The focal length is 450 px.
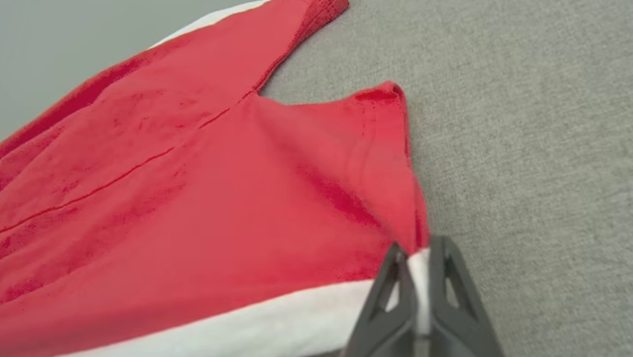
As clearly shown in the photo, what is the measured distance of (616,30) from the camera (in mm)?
182

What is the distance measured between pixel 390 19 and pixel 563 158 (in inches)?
5.98

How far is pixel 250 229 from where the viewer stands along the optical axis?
18.2 centimetres

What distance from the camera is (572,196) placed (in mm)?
147

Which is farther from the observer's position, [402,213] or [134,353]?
[134,353]

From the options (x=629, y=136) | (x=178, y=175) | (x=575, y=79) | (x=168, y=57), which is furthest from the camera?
(x=168, y=57)

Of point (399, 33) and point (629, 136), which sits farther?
point (399, 33)

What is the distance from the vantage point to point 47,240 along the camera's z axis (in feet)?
0.829

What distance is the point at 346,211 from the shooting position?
168 millimetres

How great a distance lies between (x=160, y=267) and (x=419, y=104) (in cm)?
13.1

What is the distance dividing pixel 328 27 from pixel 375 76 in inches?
3.12

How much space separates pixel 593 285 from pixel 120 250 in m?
0.196

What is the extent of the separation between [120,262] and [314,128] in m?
0.101

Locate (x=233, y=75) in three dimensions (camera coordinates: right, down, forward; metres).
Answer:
(-0.048, -0.061, 0.291)

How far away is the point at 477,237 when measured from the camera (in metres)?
0.155

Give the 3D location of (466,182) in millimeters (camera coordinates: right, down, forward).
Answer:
(58, 1, 172)

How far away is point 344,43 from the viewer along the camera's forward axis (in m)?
0.280

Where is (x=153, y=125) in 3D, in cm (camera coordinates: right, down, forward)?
(-9.1, -2.9, 28.3)

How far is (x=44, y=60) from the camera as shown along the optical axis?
83.3 centimetres

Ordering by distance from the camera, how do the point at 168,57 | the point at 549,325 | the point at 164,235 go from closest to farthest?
the point at 549,325 < the point at 164,235 < the point at 168,57

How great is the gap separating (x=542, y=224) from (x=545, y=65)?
0.081 meters

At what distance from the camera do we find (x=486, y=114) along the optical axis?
18.8 centimetres

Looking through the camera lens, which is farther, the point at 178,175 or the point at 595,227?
the point at 178,175
